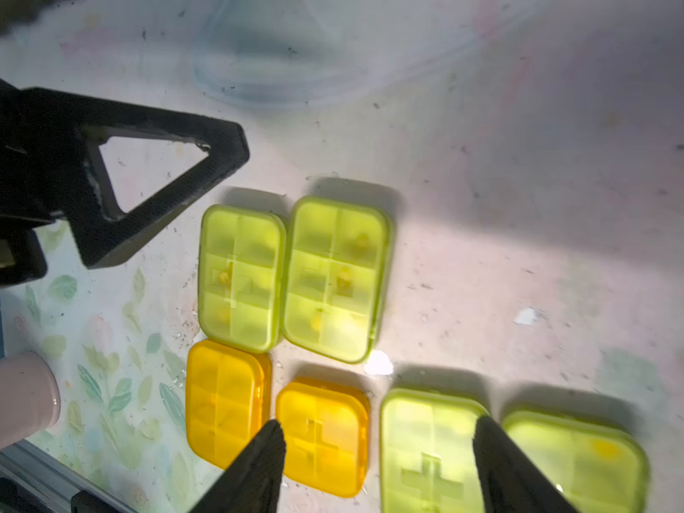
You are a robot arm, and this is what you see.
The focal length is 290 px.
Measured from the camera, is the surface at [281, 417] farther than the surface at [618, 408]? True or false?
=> True
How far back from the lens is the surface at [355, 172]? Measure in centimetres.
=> 19.6
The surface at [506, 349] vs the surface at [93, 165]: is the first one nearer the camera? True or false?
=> False
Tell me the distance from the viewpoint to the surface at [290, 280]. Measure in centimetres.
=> 19.9
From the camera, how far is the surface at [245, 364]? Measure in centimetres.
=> 23.0
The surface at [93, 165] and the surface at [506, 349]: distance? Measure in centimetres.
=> 21.5
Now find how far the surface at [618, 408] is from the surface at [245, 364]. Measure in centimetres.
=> 24.5
